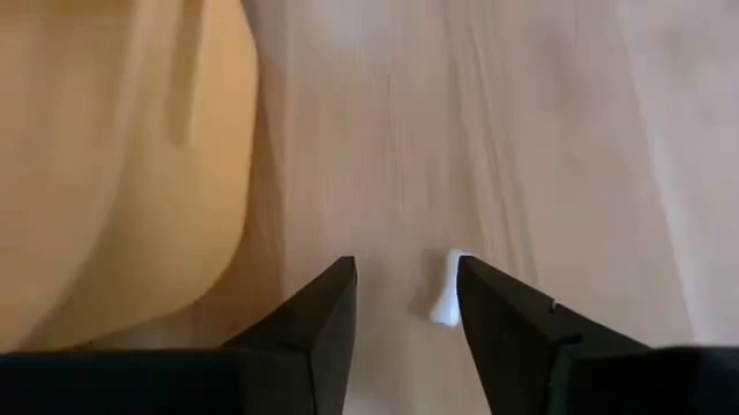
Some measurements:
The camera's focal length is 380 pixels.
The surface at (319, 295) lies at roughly 77 millimetres from the camera.
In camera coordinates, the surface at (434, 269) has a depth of 130 millimetres.
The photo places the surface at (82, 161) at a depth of 145 millimetres.
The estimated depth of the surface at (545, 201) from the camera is 132 millimetres.
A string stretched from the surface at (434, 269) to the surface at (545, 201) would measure 46 millimetres.
